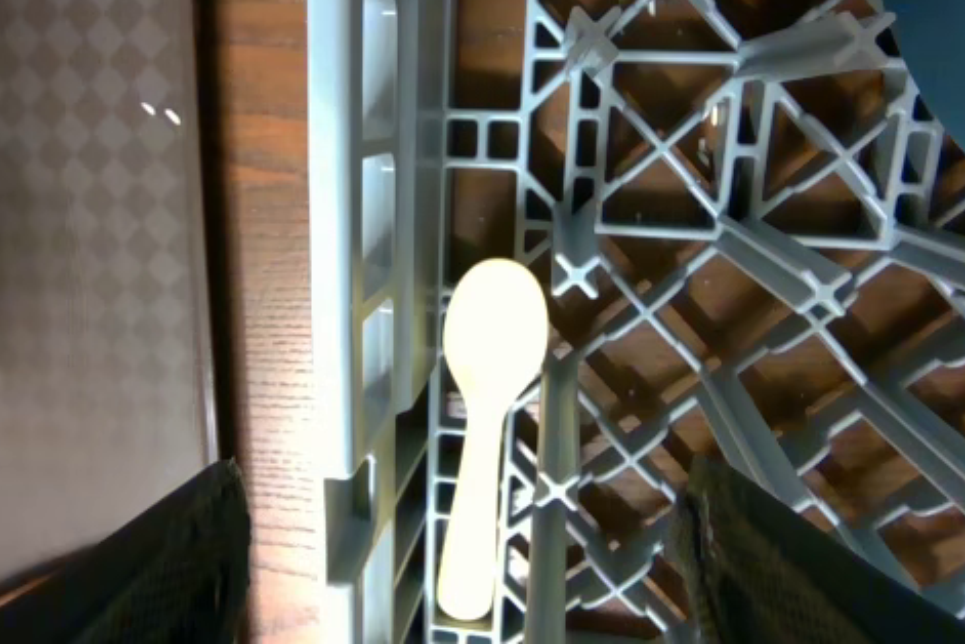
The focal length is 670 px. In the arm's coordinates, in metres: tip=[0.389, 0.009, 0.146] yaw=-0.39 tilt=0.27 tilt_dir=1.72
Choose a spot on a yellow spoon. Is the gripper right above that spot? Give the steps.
Yellow spoon: pixel (496, 325)
Spot straight below the gripper: (507, 314)
Error right in the picture ≈ -0.004 m
Error up in the picture ≈ -0.004 m
Picture right, in the arm's axes = (cos(yaw), sin(yaw)) = (cos(-0.39), sin(-0.39)) = (0.925, -0.380)
Picture up, in the arm's axes = (-sin(yaw), cos(yaw)) = (0.380, 0.925)
Move = error right × picture right + error up × picture up = -0.004 × (0.925, -0.380) + (-0.004) × (0.380, 0.925) = (-0.005, -0.002) m
Goal = tip + move = (0.389, 0.009) + (-0.005, -0.002) = (0.384, 0.007) m
Distance to move = √((-0.005)² + (-0.002)²) = 0.005 m
Lined up (within 0.02 m)? 0.005 < 0.02, so yes
